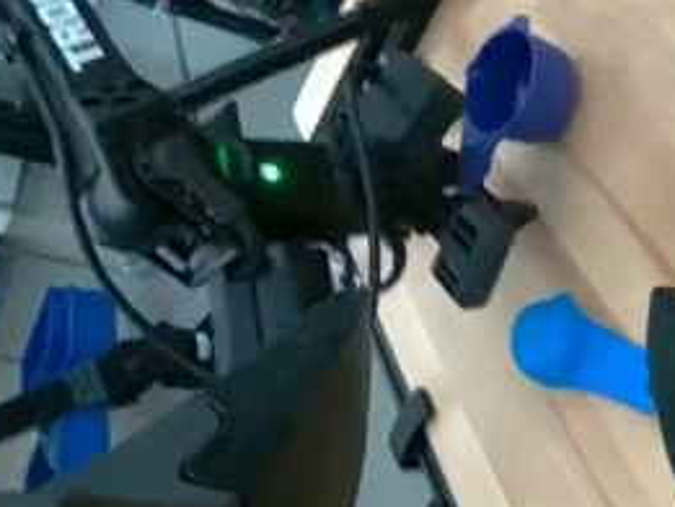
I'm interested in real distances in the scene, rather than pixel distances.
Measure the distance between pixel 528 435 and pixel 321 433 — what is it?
0.469 metres

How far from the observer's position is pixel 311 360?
3.29 inches

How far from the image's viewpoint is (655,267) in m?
0.452

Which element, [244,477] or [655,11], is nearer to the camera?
[244,477]

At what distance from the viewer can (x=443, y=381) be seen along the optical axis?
2.012 feet

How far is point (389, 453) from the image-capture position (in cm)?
66.1

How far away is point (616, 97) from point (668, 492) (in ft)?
0.762

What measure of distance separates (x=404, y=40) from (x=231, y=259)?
0.374 meters

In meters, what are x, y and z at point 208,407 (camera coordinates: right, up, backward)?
(-0.011, -0.013, -0.075)

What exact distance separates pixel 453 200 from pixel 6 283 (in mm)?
4199

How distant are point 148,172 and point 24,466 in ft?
12.130

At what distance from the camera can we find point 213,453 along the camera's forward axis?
0.219ft

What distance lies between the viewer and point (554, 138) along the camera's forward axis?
54.1 cm

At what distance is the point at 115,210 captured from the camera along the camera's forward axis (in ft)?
1.356

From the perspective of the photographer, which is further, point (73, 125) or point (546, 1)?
point (546, 1)

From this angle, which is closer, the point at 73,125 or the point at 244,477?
the point at 244,477

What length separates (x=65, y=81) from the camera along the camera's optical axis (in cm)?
41.7

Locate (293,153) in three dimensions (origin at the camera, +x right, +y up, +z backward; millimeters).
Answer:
(-23, 56, -467)

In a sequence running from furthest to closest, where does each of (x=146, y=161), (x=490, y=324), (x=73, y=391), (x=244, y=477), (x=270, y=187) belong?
(x=73, y=391) > (x=490, y=324) > (x=270, y=187) > (x=146, y=161) > (x=244, y=477)

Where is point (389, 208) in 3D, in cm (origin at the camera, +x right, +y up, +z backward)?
(3.1, 2.7, -48.9)

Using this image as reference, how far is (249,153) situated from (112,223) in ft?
0.264

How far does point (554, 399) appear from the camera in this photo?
20.00 inches

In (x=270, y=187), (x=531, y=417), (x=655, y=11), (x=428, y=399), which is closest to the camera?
(x=270, y=187)
